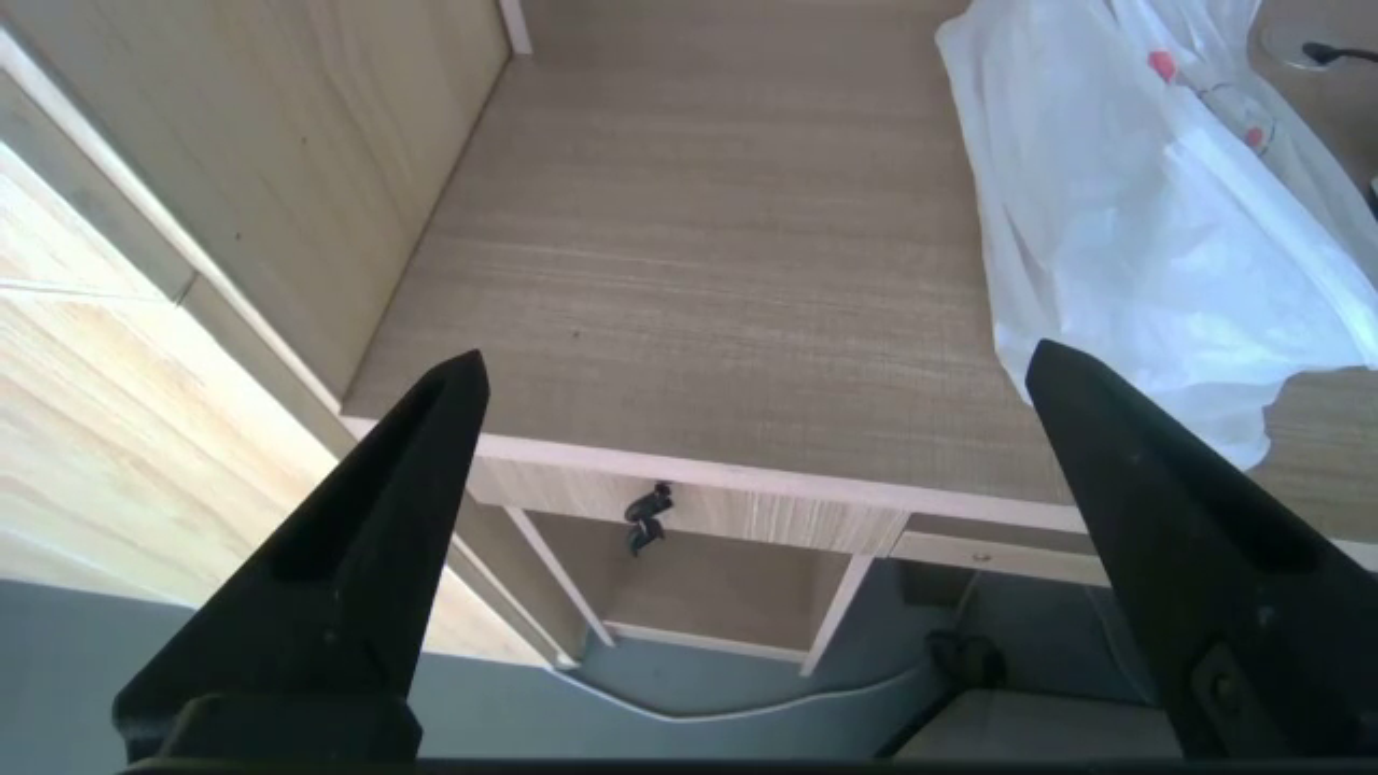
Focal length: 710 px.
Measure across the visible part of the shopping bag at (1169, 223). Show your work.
Actual size ≈ 19.9 cm
Opposite edges: (982, 260), (1358, 186)
Size in the image = √((1358 − 982)² + (260 − 186)²) = 383 px
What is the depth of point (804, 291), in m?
0.40
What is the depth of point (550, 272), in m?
0.42
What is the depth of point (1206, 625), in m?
0.08
